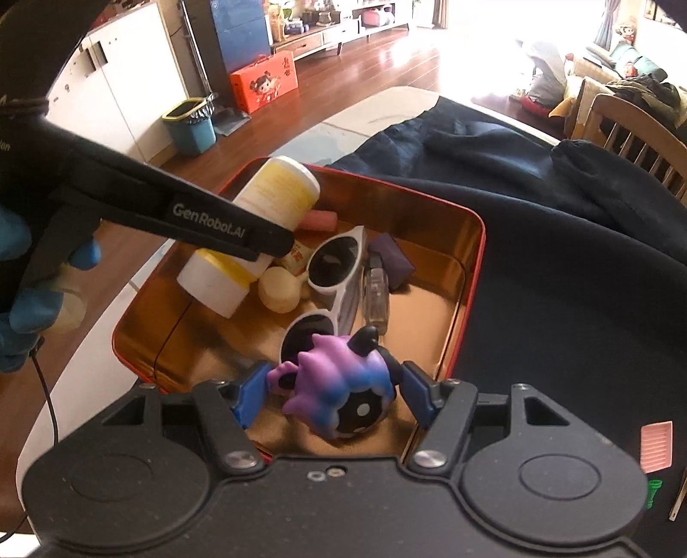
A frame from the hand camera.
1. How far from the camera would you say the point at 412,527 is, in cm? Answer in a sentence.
The point at 412,527 sits about 4.0 centimetres away.
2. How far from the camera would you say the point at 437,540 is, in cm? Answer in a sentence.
The point at 437,540 sits about 3.7 centimetres away.
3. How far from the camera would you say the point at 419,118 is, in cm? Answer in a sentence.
The point at 419,118 sits about 36.3 centimetres away.
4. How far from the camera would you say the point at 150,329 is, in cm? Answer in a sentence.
The point at 150,329 sits about 19.3 centimetres away.
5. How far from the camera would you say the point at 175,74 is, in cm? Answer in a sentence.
The point at 175,74 sits about 134.3 centimetres away.
